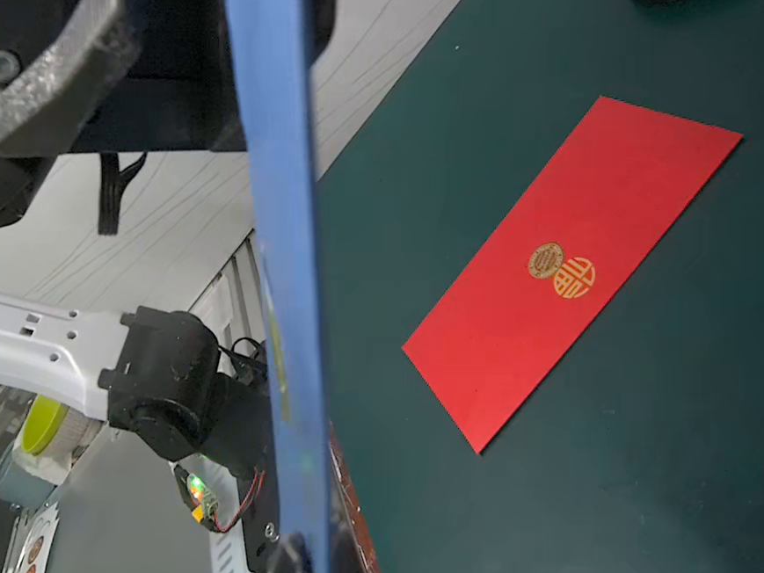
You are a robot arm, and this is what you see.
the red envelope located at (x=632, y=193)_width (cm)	7.1
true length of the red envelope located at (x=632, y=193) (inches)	7.0
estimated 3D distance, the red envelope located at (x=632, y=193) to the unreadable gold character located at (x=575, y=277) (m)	0.048
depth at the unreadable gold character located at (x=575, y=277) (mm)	291
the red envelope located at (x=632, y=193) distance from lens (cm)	29.3
